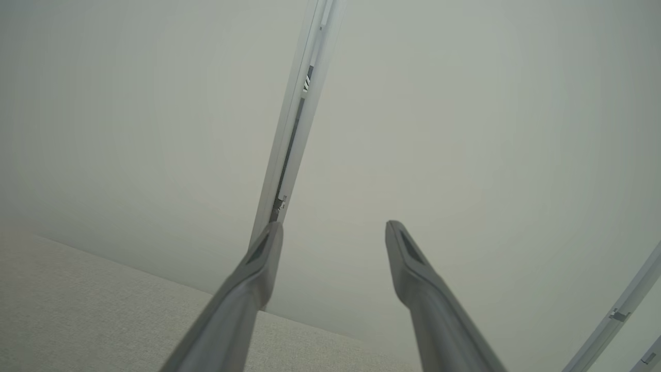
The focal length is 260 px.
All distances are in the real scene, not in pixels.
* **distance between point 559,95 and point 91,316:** 0.907 m
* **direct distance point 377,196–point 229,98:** 0.384 m
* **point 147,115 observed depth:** 0.551 m
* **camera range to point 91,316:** 0.329 m
